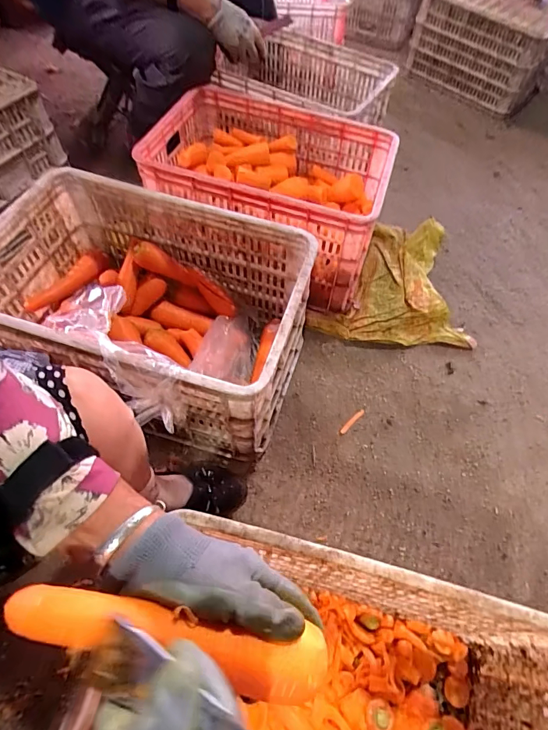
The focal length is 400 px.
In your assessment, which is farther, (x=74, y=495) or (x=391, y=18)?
(x=391, y=18)

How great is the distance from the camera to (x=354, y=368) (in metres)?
0.911

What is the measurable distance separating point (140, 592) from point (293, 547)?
0.221 metres

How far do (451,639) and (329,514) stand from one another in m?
0.270

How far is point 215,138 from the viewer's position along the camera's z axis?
103.2cm

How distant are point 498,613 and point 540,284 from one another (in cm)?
94.9

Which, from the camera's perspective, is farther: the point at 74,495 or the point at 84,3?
the point at 84,3

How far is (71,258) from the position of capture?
0.870m

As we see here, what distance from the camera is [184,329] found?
0.846m

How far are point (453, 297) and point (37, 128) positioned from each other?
1.071 m

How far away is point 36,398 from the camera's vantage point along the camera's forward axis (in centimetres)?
30.8

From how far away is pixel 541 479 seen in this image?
2.542 feet

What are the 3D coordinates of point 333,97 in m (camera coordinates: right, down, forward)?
(0.200, -0.866, 1.345)

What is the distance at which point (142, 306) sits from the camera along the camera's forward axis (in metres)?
0.853

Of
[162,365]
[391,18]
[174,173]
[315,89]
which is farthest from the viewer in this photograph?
[391,18]

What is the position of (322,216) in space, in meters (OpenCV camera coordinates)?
(0.098, -0.287, 0.794)

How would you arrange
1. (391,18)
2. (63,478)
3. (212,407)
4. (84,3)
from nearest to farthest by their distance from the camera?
(63,478)
(212,407)
(84,3)
(391,18)

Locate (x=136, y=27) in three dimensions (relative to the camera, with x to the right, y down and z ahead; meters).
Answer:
(-0.314, -0.781, 1.006)

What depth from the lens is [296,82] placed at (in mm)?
1361

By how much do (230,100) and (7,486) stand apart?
1.027 m

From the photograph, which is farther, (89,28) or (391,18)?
(391,18)

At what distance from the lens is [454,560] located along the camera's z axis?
2.270 ft

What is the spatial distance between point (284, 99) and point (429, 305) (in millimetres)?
593
